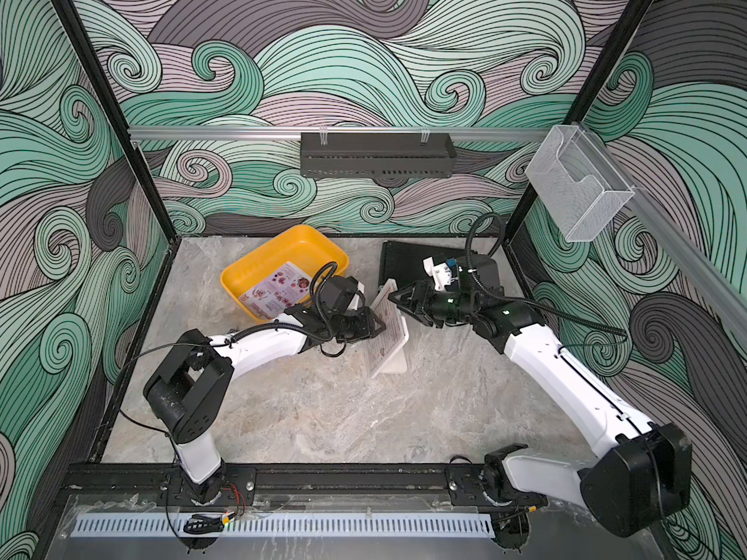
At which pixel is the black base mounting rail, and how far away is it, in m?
(273, 481), 0.765 m
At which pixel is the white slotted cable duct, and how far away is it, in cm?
(126, 527), 70.6 cm
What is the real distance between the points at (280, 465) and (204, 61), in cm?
95.8
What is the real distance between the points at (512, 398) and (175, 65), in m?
1.16
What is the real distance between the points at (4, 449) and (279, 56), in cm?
96.9
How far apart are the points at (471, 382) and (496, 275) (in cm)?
42.6
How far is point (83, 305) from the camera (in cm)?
82.9
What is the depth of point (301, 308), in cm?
67.6
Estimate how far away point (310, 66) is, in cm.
86.0
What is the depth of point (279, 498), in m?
0.73
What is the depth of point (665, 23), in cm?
70.8
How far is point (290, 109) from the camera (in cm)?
96.2
